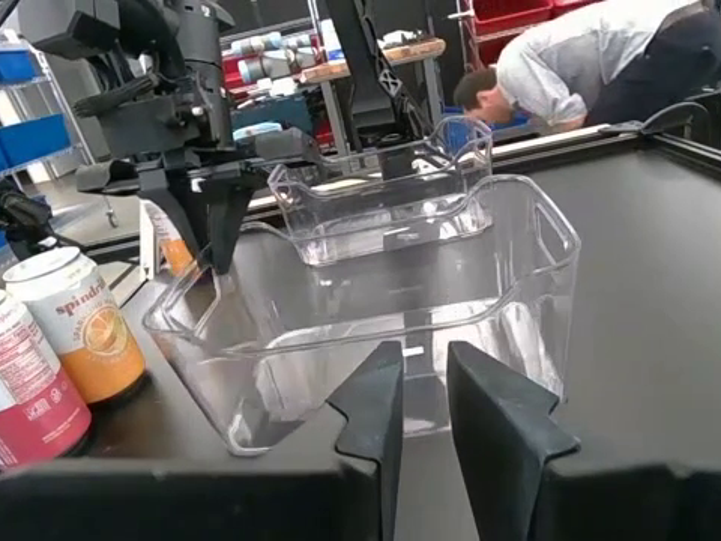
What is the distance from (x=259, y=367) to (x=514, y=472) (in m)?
0.216

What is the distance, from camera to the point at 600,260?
0.454 metres

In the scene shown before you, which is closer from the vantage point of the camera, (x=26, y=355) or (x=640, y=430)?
(x=640, y=430)

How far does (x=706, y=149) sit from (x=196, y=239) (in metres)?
0.621

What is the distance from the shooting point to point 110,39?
0.302m

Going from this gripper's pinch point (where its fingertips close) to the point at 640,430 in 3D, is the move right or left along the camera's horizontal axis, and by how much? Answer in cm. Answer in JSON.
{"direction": "right", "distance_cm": 14.6}

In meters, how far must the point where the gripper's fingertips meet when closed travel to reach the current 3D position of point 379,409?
0.039

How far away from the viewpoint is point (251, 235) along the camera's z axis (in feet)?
1.336

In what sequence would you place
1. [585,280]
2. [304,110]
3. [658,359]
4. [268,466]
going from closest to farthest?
[268,466] < [658,359] < [585,280] < [304,110]

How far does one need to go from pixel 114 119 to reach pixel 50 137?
4266 millimetres

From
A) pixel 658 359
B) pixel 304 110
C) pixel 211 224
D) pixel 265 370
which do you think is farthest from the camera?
pixel 304 110

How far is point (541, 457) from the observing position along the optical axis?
0.060 m

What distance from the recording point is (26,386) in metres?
0.342

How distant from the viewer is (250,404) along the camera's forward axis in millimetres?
291

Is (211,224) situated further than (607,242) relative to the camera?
No

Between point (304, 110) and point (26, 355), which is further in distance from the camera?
point (304, 110)

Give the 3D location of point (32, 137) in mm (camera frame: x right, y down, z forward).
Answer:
(-2451, -994, 3701)

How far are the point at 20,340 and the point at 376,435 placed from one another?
36.3cm

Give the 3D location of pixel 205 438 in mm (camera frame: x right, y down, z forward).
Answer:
(-112, 121, 355)

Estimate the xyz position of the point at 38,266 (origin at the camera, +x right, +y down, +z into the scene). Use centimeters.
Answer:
(-24.8, -0.3, 38.1)

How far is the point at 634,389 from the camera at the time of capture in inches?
11.80

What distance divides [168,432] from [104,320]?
0.110 metres

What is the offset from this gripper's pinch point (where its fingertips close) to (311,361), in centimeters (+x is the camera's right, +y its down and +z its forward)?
(-4.0, 2.9, 15.1)

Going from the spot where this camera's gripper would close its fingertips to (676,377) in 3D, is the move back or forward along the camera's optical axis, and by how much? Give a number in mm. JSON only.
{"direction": "forward", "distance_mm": 192}

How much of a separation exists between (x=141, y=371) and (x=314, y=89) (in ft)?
9.102

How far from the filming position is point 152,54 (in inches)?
13.13

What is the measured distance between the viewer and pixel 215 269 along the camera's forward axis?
1.237 feet
